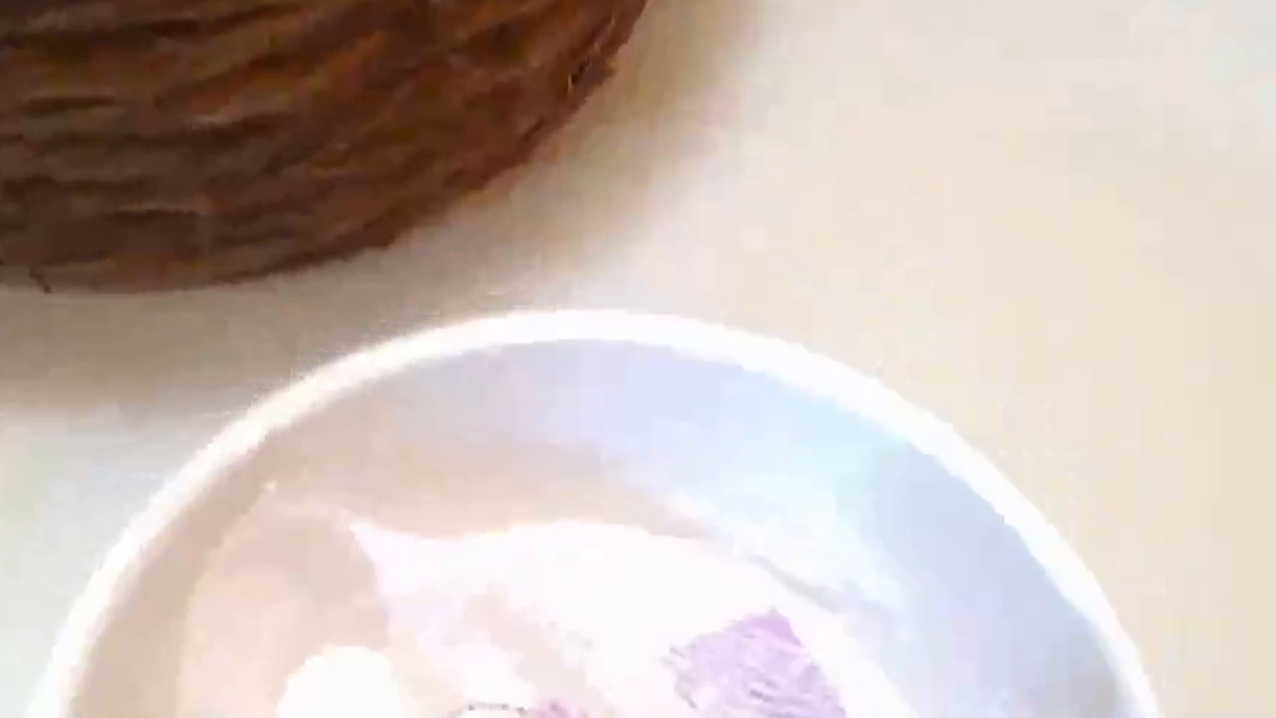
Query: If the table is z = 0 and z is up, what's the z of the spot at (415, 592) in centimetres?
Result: Approx. 2.4 cm
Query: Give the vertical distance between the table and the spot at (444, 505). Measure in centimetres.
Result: Approx. 3.3 cm
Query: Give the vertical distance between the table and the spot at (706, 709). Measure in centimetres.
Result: Approx. 1.5 cm
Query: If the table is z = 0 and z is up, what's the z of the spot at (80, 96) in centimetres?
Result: Approx. 6.0 cm
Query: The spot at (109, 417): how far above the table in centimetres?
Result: Approx. 0.0 cm
